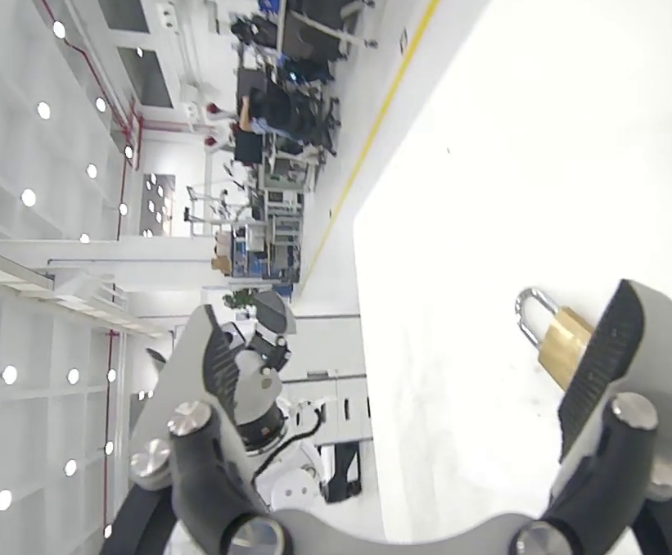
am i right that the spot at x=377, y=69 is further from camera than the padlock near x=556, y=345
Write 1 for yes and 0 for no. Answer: 1
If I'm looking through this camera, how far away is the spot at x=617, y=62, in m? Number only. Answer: 0.191
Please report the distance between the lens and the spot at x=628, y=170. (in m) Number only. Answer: 0.186
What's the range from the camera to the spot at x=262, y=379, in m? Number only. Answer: 0.416
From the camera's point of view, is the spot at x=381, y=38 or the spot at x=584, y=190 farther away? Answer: spot at x=381, y=38
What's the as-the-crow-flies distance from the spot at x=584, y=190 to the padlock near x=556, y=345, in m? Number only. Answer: 0.095
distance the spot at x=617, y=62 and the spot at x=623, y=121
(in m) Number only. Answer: 0.033
